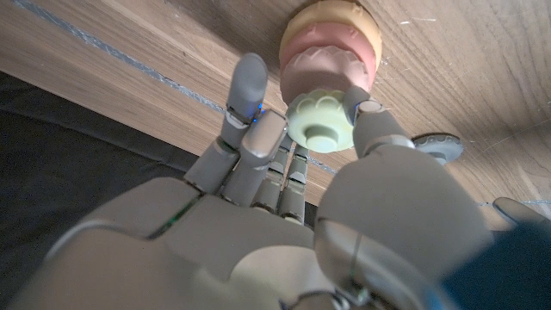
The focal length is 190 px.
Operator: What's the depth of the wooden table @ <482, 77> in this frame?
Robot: 17.3 cm.
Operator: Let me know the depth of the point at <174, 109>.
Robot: 34.0 cm.
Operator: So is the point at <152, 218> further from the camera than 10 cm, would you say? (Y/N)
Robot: N.
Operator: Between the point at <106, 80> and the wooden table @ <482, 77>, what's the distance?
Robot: 48.1 cm.
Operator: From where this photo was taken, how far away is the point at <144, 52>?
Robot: 23.8 cm.
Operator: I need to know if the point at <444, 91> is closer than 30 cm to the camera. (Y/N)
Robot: Y.
